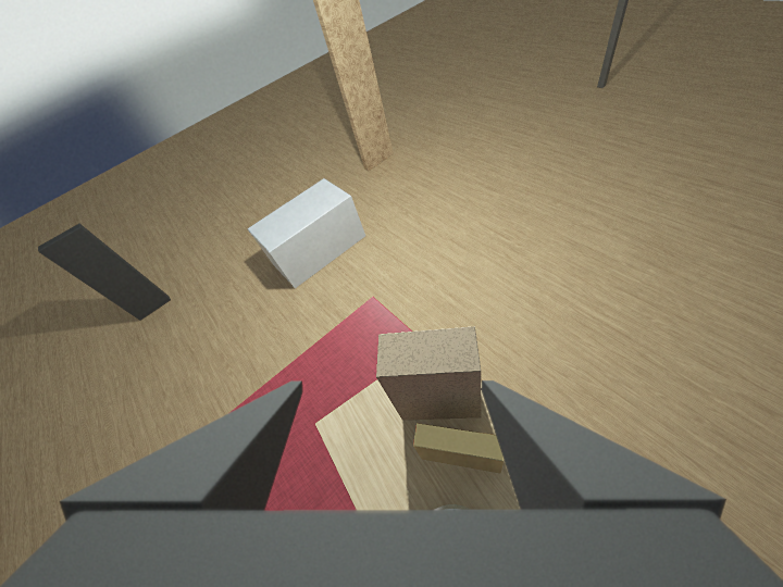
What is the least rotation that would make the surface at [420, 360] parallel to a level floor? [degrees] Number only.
0
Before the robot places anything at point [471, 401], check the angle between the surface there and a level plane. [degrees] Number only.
90
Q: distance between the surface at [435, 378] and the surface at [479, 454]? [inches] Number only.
3.7
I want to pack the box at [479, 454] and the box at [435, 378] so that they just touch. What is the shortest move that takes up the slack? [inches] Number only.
0.9
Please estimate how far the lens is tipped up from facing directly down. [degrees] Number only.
39
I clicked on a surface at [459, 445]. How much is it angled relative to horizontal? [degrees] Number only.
0
